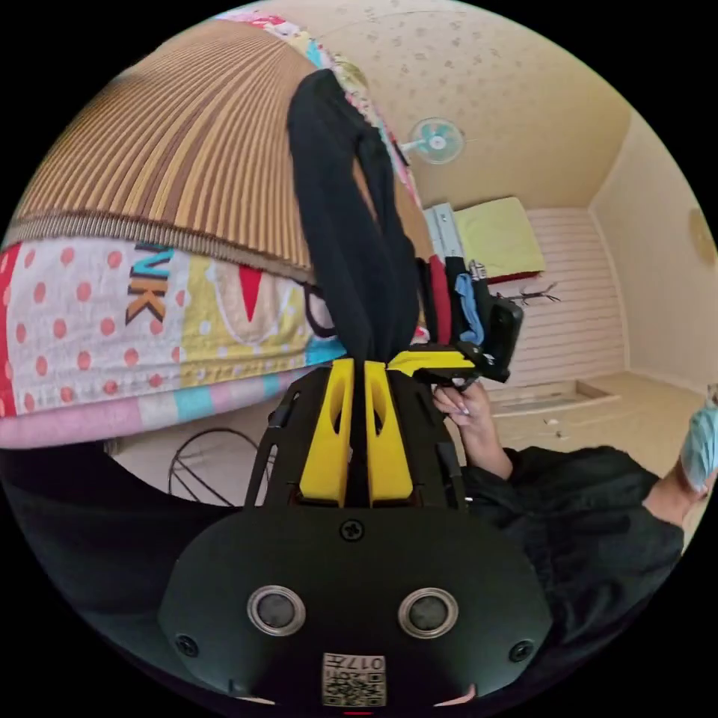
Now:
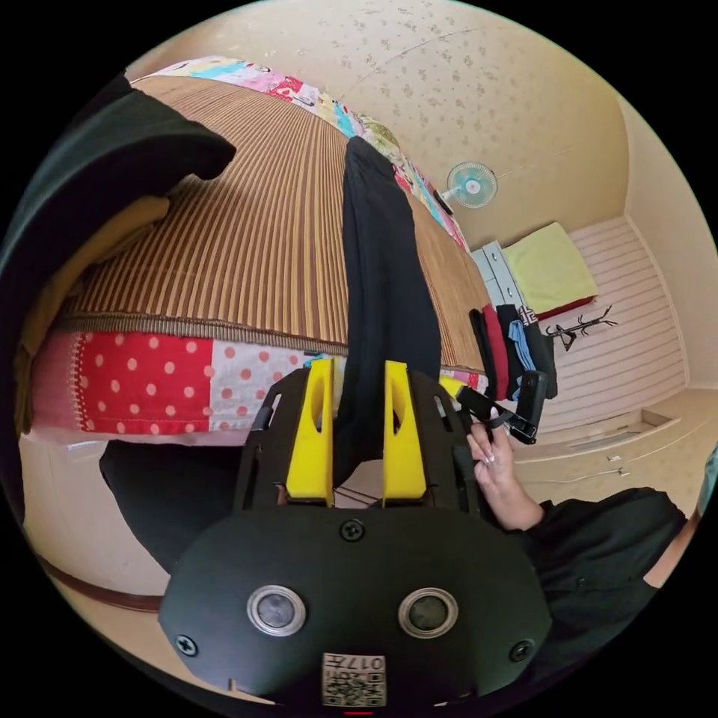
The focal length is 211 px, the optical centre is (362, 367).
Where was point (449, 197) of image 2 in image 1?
[408, 149]
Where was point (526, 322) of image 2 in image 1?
[476, 277]
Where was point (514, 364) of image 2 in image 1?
[457, 320]
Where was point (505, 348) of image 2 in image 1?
[450, 301]
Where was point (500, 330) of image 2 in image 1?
[446, 283]
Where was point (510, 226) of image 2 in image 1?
[466, 191]
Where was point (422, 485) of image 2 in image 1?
on the gripper
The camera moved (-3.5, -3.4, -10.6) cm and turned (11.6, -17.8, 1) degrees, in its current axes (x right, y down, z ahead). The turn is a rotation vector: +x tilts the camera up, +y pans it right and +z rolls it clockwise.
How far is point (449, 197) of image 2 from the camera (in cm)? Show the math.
Same point in image 1: (408, 149)
Lens distortion: too large to triangulate
Depth by eye: about 120.1 cm
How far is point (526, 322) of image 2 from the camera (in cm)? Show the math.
Same point in image 1: (476, 277)
Lens distortion: too large to triangulate
Depth by eye: about 66.5 cm
